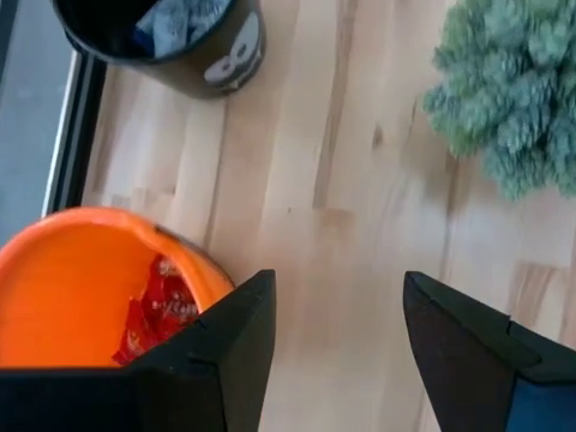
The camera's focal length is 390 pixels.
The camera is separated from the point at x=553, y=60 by 20 cm.
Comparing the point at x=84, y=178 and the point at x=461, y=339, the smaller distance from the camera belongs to the point at x=461, y=339.
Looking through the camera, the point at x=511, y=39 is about 21 cm away.
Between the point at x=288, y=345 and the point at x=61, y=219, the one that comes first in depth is the point at x=61, y=219.
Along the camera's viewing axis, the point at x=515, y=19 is 20 cm out.
